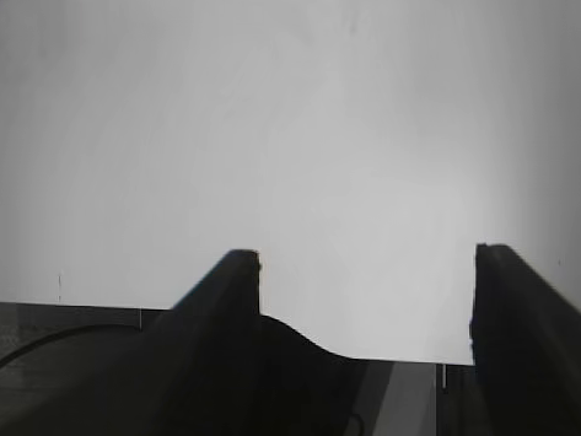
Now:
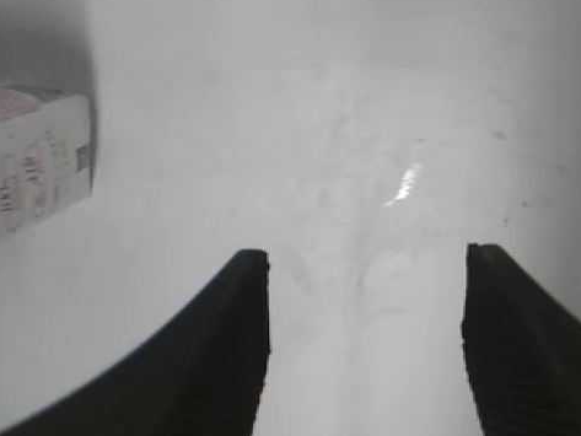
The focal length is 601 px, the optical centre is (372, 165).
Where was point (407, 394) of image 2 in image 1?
[404, 137]
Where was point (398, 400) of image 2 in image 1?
[396, 145]
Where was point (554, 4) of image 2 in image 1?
out of view
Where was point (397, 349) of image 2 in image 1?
[392, 91]
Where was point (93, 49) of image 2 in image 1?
out of view
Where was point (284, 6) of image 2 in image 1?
out of view
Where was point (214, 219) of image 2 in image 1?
out of view
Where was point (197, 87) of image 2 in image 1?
out of view
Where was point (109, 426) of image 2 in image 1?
on the gripper
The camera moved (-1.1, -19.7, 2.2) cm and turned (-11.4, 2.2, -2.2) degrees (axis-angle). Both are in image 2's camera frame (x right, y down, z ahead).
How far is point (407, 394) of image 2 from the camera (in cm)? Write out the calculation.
In image 1: (404, 137)
Lens distortion: small
Corrected for the turn = (404, 137) rotated by (11.4, -2.2, 2.2) degrees = (385, 15)
Disparity in y = 15 − 394 = -379 px
Pixels from centre = 15 − 165 = -150 px
Depth = (focal length × move down − pixels from centre × move ahead) / disparity = (601 × (-19.7) − (-150) × 2.2) / (-379) = (-11839.7 − (-330)) / (-379) = -11509.7 / (-379) = 30.4 cm
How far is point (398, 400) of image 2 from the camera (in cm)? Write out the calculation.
In image 1: (396, 145)
Lens distortion: small
Corrected for the turn = (396, 145) rotated by (11.4, -2.2, 2.2) degrees = (376, 23)
Disparity in y = 23 − 400 = -377 px
Pixels from centre = 23 − 165 = -142 px
Depth = (focal length × move down − pixels from centre × move ahead) / disparity = (601 × (-19.7) − (-142) × 2.2) / (-377) = (-11839.7 − (-312.4)) / (-377) = -11527.3 / (-377) = 30.6 cm
